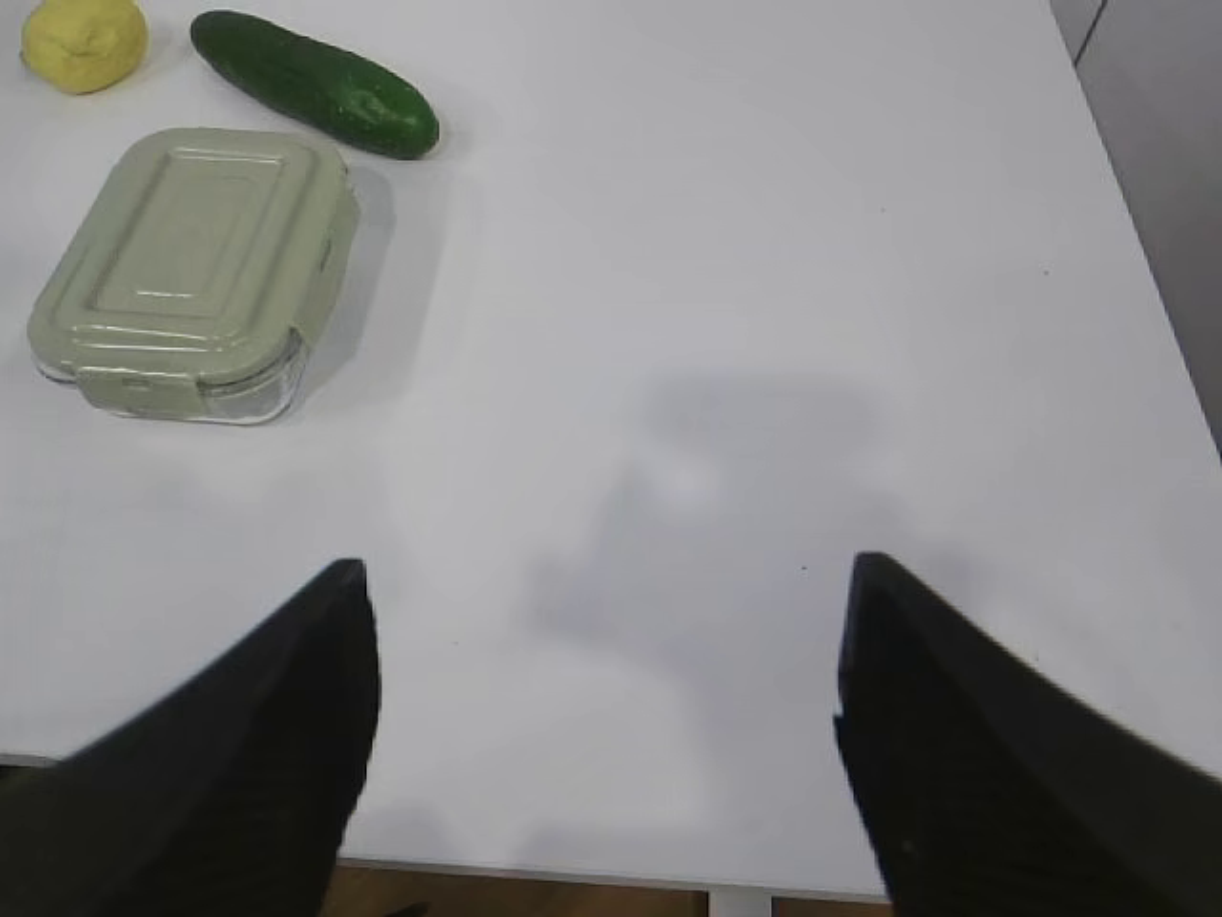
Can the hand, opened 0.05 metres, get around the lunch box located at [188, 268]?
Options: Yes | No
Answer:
No
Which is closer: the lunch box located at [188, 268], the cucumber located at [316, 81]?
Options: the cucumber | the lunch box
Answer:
the lunch box
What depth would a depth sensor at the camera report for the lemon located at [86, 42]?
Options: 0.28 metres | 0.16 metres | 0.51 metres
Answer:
0.51 metres
